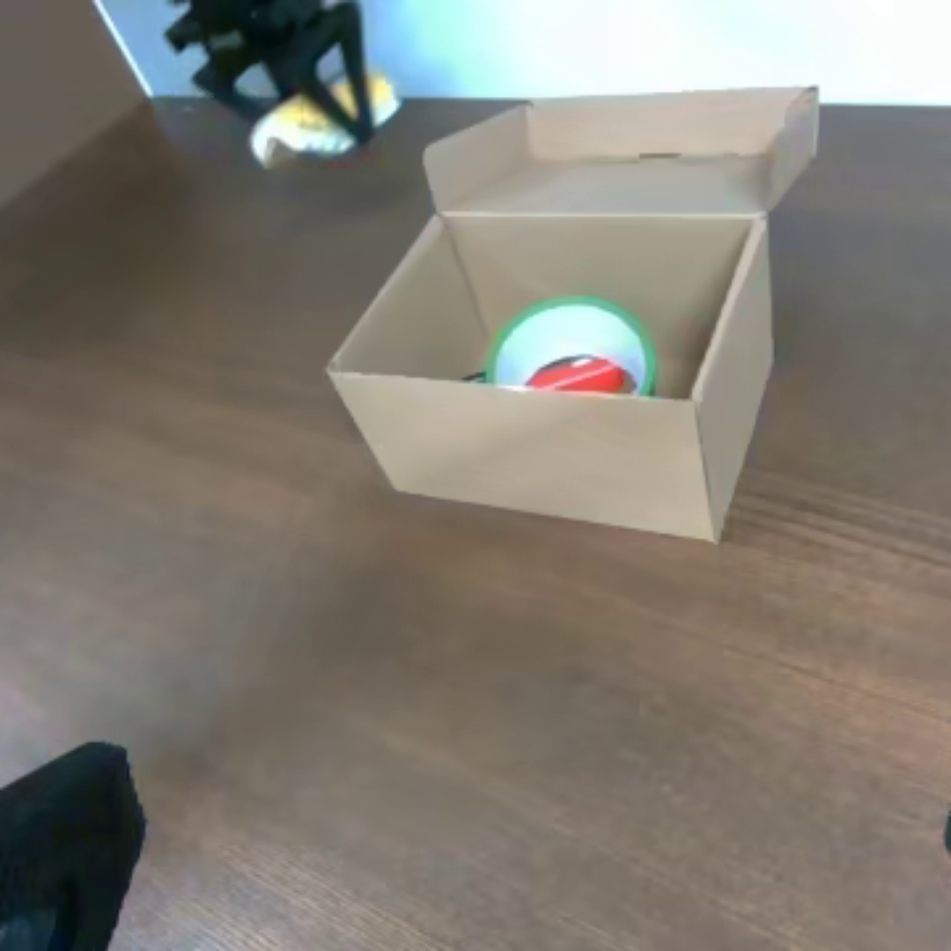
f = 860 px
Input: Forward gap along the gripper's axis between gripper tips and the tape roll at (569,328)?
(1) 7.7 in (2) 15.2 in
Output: (2) 15.2 in
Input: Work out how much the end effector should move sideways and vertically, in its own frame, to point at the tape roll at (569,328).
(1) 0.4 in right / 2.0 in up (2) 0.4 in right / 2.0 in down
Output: (2) 0.4 in right / 2.0 in down
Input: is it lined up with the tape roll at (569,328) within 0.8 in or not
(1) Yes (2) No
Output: (2) No
